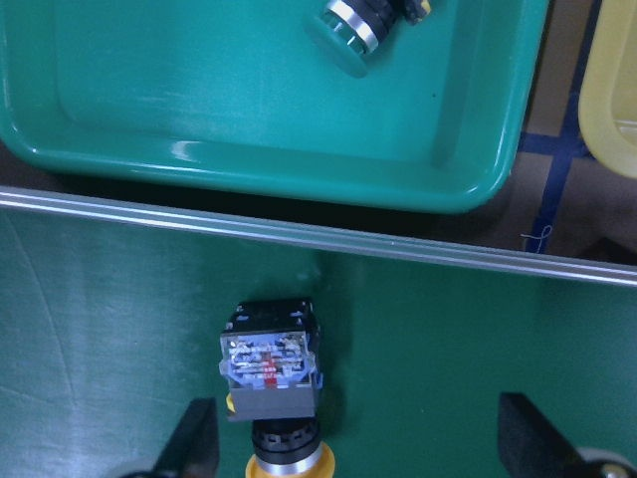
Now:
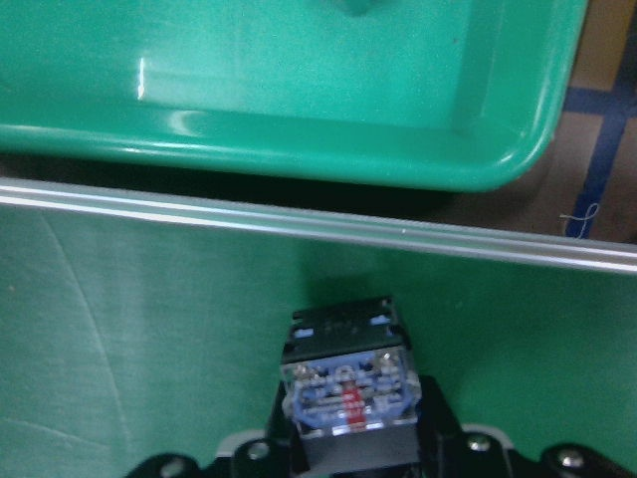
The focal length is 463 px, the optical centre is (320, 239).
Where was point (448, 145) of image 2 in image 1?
[428, 177]
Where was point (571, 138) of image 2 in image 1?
[528, 173]
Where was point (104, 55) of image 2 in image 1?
[152, 99]
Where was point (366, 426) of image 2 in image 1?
moved
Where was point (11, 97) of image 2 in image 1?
[74, 130]
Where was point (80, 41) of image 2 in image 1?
[133, 87]
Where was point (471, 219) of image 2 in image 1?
[447, 237]
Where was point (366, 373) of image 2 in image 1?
moved
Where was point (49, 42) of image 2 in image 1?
[108, 87]
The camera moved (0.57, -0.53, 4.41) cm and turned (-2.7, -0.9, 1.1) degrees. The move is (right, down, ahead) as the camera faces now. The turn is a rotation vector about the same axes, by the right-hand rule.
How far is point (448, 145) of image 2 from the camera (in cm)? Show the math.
Same point in image 1: (428, 177)
Lens distortion: small
With the camera's turn undone = (428, 177) rotated by (2.7, 0.9, -1.1) degrees = (435, 152)
Parallax in x = 435 - 448 = -13 px
Pixels from centre = 435 - 320 = 115 px
Depth = (focal length * move right - pixels from centre * move ahead) / parallax = (463 * 0.57 - 115 * 4.41) / (-13) = (263.91 - 507.15) / (-13) = -243.24 / (-13) = 18.7 cm
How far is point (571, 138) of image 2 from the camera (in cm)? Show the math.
Same point in image 1: (528, 173)
Lens distortion: small
With the camera's turn undone = (528, 173) rotated by (2.7, 0.9, -1.1) degrees = (537, 146)
Parallax in x = 537 - 571 = -34 px
Pixels from centre = 537 - 320 = 217 px
Depth = (focal length * move right - pixels from centre * move ahead) / parallax = (463 * 0.57 - 217 * 4.41) / (-34) = (263.91 - 956.97) / (-34) = -693.06 / (-34) = 20.4 cm
